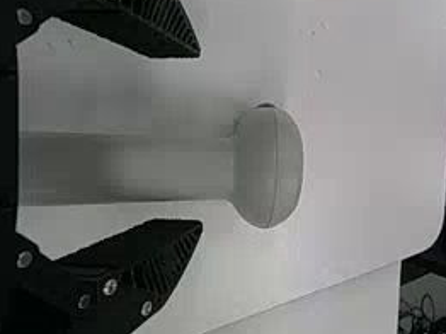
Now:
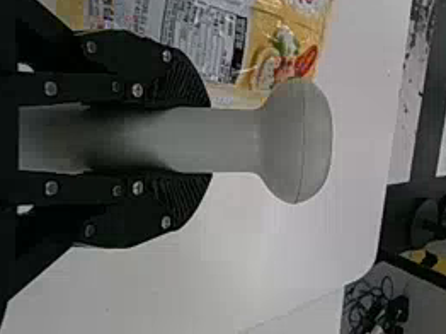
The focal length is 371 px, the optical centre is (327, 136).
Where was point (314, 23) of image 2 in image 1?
out of view
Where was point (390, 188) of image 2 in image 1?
hidden
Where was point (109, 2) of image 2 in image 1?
out of view
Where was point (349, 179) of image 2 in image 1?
[407, 100]
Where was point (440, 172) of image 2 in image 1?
out of view
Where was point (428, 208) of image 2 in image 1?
out of view
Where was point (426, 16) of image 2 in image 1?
out of view
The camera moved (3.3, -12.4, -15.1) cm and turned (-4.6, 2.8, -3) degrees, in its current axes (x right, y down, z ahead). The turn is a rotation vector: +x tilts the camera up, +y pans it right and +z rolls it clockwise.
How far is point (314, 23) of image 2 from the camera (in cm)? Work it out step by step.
In image 1: out of view, so can't triangulate
Depth by eye ≈ 34.6 cm
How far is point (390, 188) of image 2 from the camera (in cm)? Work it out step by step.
In image 1: hidden, so can't triangulate
Depth by eye ≈ 200.6 cm
